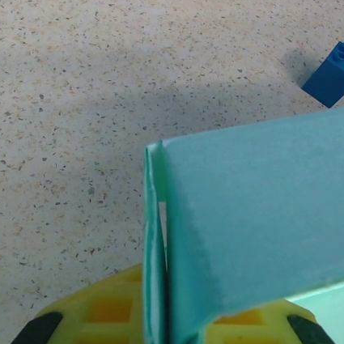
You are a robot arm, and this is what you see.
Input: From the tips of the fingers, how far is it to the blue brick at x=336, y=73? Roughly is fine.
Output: Measured from the fingertips, the blue brick at x=336, y=73 is 24 centimetres away.
